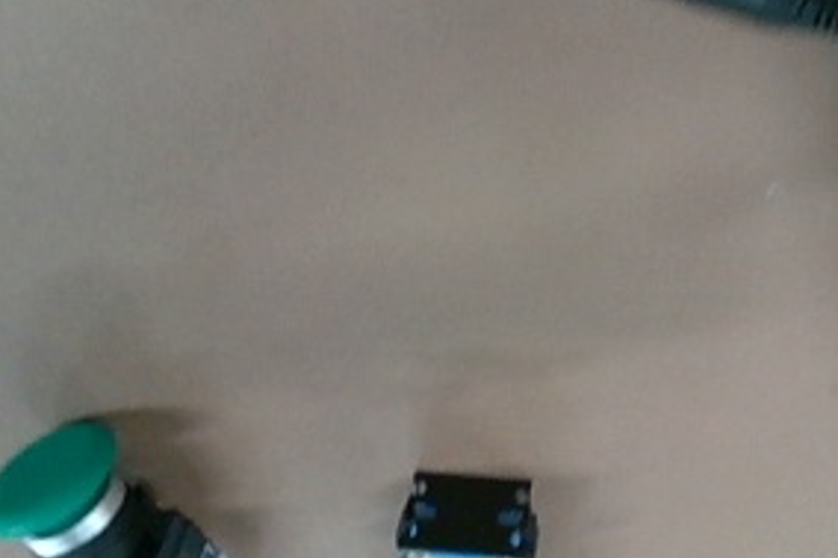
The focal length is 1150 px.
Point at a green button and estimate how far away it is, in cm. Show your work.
Position in the image: (54, 479)
Opposite edges: (0, 535), (108, 426)
Span in the image = sqrt((108 - 0)^2 + (535 - 426)^2) = 153 px
Real span: about 3.8 cm
Depth = focal length * real span / span in the image = 1150 * 3.8 / 153 = 28.6 cm
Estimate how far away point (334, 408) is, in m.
0.30
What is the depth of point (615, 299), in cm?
27.4
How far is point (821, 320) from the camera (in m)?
0.27
